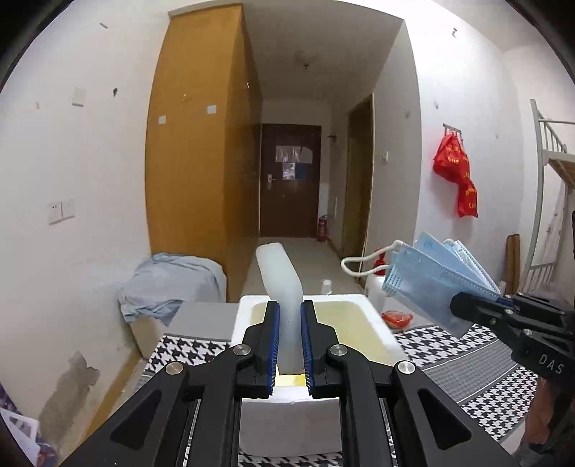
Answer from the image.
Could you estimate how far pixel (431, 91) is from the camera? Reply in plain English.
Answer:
The camera is separated from pixel (431, 91) by 3.3ft.
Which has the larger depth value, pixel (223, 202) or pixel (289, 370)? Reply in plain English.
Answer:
Given pixel (223, 202) and pixel (289, 370), the farther one from the lens is pixel (223, 202).
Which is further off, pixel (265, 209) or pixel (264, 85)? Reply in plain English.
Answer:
Checking pixel (265, 209) against pixel (264, 85), the farther from the camera turns out to be pixel (265, 209).
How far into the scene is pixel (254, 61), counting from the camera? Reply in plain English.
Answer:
Pixel (254, 61) appears at a camera distance of 6.1ft.
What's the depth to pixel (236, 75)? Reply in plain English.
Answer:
Pixel (236, 75) is at a depth of 4.0ft.
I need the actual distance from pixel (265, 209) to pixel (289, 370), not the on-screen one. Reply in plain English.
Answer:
Pixel (265, 209) and pixel (289, 370) sit about 12.7ft from each other.
